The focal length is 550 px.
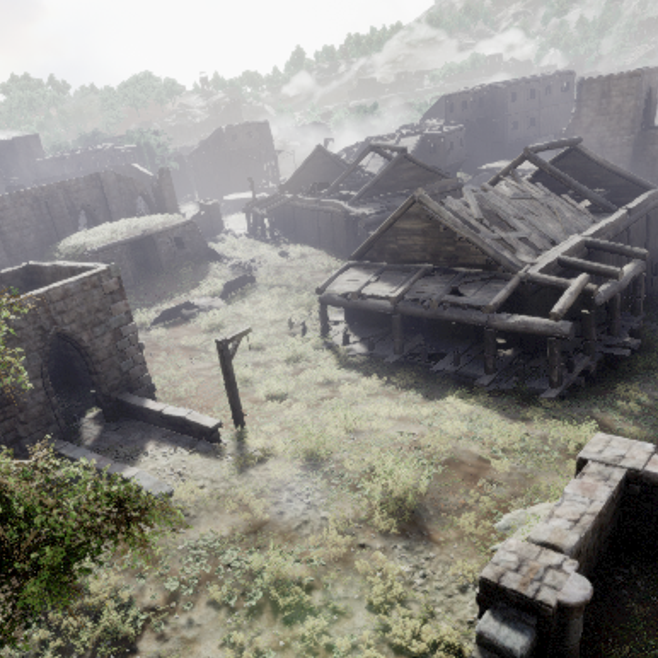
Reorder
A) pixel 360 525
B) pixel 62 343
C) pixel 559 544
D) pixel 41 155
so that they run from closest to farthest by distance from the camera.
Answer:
pixel 559 544
pixel 360 525
pixel 62 343
pixel 41 155

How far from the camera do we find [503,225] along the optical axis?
80.9 feet

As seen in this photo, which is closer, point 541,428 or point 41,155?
point 541,428

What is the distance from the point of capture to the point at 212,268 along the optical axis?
118 feet

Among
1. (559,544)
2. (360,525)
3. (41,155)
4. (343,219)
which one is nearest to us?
(559,544)

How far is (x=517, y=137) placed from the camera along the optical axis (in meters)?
63.9

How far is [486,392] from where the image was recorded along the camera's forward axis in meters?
20.9

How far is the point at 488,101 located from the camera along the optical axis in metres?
64.0

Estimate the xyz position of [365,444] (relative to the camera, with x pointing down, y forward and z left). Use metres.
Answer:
(3.58, 16.57, -1.06)

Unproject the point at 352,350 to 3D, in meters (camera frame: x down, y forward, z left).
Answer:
(1.13, 26.07, -0.97)

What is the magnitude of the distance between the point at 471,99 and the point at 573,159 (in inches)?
1309

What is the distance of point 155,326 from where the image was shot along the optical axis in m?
29.0

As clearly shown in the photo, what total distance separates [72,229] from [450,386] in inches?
1179

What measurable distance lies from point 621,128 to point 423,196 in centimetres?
3350

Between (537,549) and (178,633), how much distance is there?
7355 millimetres

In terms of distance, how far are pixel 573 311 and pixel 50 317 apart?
2111 centimetres

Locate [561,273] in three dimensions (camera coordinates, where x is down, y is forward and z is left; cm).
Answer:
(-208, 2359, -931)

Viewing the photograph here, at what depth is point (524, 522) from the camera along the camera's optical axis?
13615mm

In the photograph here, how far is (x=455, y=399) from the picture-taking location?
20413 mm

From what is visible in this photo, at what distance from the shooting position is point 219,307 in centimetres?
3136

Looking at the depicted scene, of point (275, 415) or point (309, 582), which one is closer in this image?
point (309, 582)

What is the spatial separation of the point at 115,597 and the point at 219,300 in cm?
2224

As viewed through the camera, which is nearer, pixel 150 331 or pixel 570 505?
pixel 570 505
